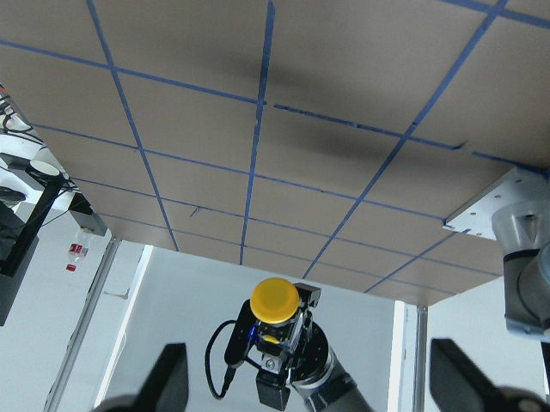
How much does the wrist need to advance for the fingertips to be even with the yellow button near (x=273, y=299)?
10.0 in
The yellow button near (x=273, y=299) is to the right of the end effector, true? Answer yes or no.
no
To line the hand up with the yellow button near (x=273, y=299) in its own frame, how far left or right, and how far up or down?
left 0.6 in / down 2.5 in
